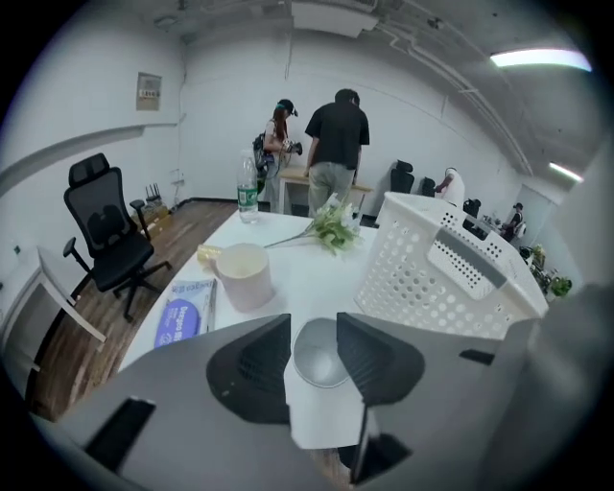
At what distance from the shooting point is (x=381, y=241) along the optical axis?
199mm

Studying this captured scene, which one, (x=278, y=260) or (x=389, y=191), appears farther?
(x=389, y=191)

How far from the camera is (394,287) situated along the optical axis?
0.190 metres

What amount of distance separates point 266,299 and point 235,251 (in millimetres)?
102

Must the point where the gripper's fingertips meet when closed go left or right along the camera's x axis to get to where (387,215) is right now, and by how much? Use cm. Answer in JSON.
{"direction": "right", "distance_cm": 9.5}

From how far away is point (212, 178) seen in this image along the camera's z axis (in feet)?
7.038

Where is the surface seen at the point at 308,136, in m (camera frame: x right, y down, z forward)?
(-0.026, -1.614, 1.879)

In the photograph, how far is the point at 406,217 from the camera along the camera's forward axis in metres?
0.152

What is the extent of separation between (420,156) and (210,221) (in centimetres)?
361.2

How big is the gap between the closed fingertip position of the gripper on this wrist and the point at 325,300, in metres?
0.182

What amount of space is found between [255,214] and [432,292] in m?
0.493

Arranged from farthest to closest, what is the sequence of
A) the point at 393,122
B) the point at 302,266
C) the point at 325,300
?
the point at 393,122, the point at 302,266, the point at 325,300

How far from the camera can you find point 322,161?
3.230ft

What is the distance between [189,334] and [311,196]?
3.915ft

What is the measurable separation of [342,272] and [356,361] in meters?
0.275

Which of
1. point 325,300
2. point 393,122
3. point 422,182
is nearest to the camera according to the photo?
point 325,300

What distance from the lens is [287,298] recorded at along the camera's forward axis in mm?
270

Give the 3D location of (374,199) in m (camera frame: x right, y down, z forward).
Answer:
(1.174, -0.806, 2.452)

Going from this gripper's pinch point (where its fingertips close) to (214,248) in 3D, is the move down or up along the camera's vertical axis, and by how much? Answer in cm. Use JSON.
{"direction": "up", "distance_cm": 4.3}

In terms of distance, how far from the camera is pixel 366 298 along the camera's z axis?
0.249 metres

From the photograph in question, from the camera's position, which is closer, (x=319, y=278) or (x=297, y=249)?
(x=319, y=278)

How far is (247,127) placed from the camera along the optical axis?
1729 millimetres

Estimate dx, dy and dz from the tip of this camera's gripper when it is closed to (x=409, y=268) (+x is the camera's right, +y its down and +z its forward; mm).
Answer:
(120, -22, 55)

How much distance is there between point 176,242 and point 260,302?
199.1cm

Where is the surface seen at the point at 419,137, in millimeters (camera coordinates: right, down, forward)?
(1842, -1796, 1752)

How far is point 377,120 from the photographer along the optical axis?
1689 mm

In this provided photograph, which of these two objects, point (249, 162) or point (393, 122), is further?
point (393, 122)
